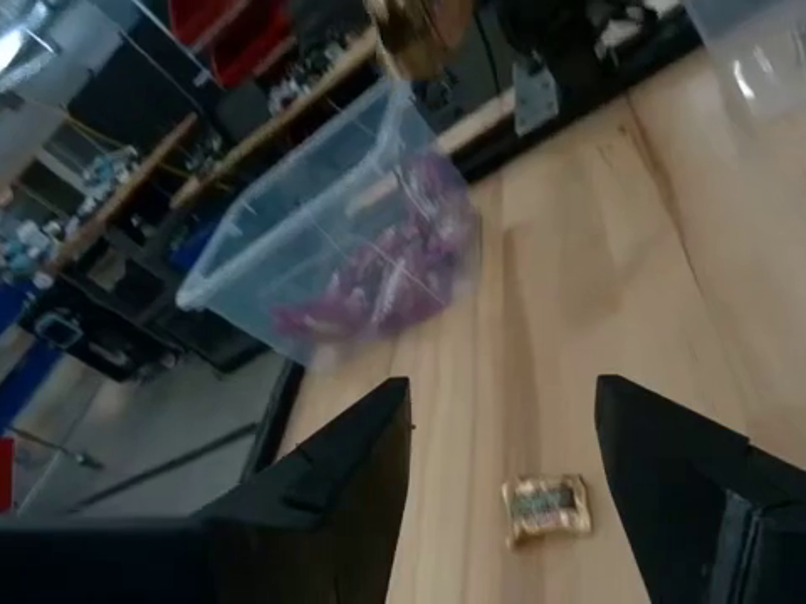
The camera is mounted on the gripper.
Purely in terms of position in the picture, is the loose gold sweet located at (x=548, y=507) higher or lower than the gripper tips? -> lower
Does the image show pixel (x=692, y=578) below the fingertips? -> yes
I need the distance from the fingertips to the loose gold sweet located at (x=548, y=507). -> 8 in
